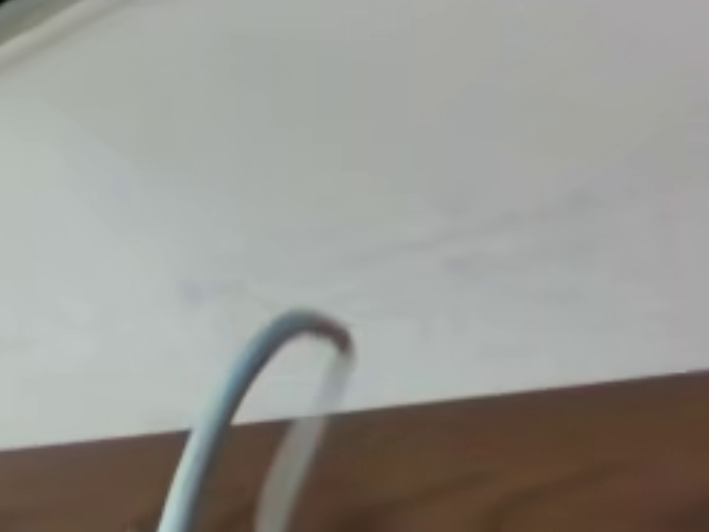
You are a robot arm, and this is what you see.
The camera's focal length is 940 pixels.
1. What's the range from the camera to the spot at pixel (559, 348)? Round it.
0.63 m
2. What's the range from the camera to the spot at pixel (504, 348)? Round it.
0.64 m
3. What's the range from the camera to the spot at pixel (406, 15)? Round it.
0.50 m
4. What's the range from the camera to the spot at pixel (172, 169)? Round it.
0.60 m
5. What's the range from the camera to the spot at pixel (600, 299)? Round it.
0.60 m
